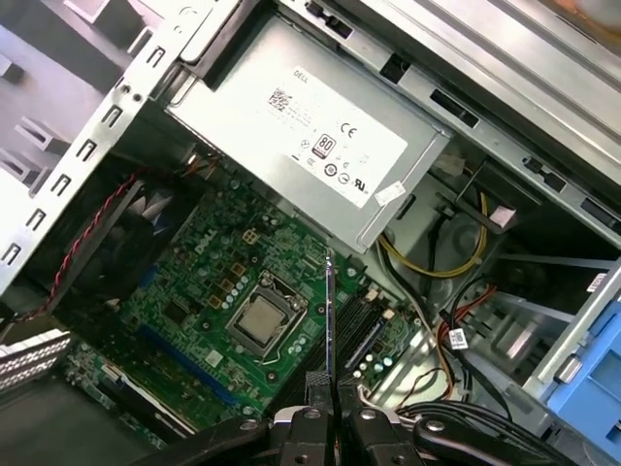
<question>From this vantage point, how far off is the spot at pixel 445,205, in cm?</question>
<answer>35.0 centimeters</answer>
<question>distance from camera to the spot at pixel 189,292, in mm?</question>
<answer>351 millimeters</answer>
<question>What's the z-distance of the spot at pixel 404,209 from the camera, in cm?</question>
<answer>35.6 centimeters</answer>
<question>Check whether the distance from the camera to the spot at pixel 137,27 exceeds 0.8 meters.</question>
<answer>No</answer>
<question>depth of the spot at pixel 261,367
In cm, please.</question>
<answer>34.5 centimeters</answer>
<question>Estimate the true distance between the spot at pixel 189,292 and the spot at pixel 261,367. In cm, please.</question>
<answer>9.4 centimeters</answer>
